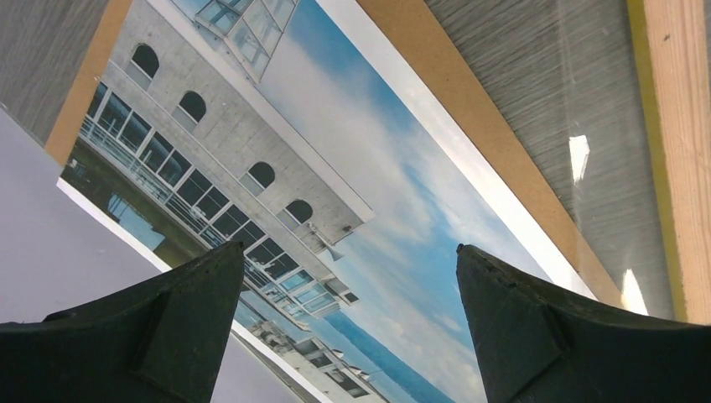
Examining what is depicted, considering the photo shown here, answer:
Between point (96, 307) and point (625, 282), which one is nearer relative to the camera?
point (96, 307)

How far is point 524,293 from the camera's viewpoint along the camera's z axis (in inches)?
3.55

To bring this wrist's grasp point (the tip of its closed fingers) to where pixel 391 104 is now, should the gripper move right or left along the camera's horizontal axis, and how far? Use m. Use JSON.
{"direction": "right", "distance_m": 0.021}

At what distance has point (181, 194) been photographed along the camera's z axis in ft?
0.901

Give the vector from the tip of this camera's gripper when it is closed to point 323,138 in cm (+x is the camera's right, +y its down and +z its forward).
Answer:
(-1.6, -5.6, 6.3)

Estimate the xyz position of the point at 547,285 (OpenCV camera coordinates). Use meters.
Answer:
(0.051, 0.022, 0.095)

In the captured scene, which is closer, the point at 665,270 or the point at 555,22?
the point at 555,22

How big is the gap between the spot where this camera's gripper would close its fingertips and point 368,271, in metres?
0.116

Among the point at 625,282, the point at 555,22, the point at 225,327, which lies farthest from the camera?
the point at 625,282

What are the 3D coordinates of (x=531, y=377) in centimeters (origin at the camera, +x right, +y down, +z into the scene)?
(4.2, 4.2, 8.6)

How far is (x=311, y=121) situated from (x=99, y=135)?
0.175m

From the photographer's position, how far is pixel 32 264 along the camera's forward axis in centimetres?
32.4

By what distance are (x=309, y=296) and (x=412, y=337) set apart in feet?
0.291

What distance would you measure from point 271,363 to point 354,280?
18.7 cm

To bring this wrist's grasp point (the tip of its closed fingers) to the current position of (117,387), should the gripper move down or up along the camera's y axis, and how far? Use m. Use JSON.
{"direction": "down", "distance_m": 0.018}

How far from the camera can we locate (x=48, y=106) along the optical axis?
0.267 m

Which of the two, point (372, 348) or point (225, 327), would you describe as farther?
point (372, 348)

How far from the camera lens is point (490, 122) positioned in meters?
0.179

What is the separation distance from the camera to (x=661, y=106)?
155 millimetres

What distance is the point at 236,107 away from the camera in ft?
0.714

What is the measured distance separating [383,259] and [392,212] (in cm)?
4.1

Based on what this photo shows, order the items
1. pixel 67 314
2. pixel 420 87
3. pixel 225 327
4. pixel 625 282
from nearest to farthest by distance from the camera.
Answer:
pixel 67 314, pixel 225 327, pixel 420 87, pixel 625 282

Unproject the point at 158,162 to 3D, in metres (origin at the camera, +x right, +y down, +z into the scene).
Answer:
(-0.144, -0.030, 0.264)

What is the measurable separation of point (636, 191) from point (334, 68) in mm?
164

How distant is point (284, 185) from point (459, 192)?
4.39 inches

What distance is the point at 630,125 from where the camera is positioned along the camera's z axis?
164 mm

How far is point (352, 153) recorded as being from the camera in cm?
21.2
